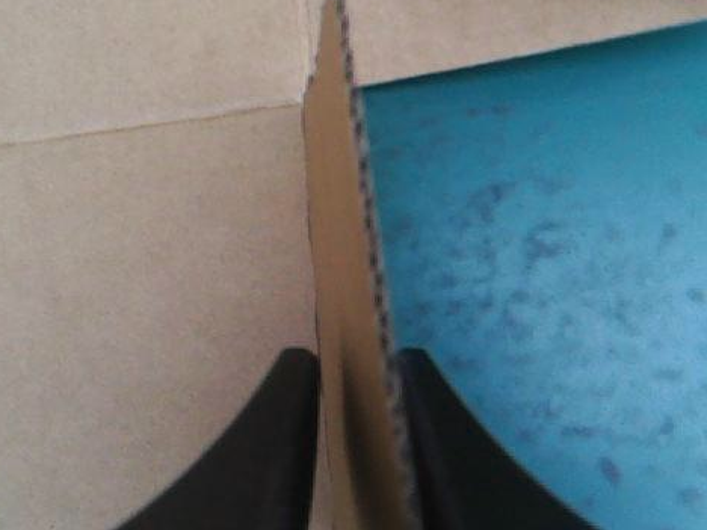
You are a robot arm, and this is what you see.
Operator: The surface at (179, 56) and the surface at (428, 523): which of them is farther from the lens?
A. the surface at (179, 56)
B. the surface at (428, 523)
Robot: A.
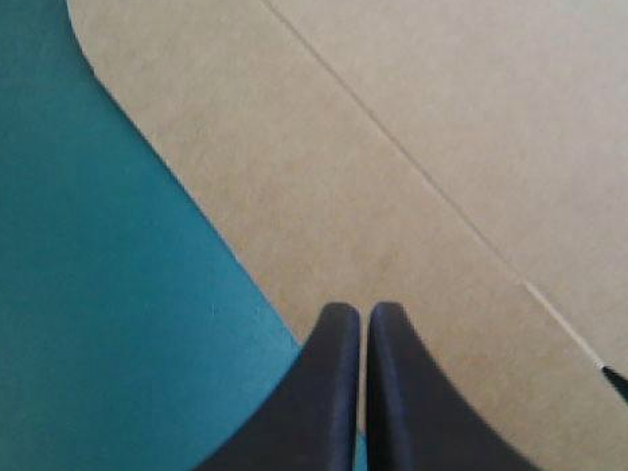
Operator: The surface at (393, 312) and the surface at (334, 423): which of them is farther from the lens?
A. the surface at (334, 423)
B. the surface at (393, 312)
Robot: B.
